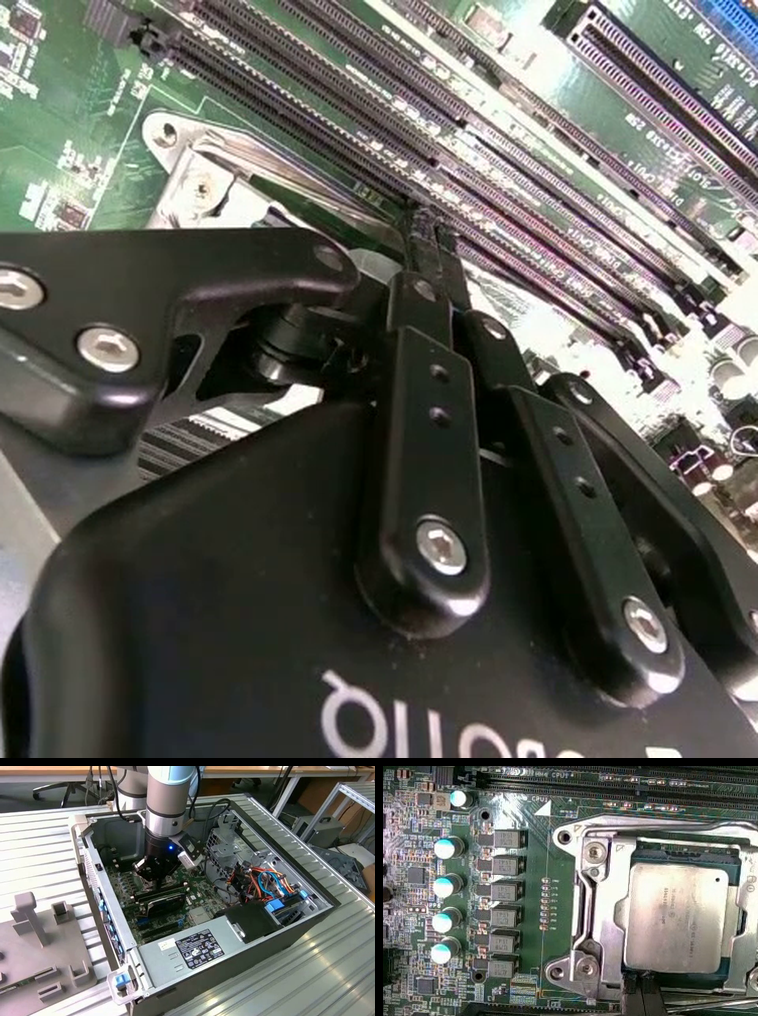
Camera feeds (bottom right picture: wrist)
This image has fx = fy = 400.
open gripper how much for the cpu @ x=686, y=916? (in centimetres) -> 4.1 cm
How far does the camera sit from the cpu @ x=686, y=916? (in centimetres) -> 15.6 cm
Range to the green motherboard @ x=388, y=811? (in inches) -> 6.3 in
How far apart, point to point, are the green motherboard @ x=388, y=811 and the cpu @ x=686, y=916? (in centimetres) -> 12.7 cm
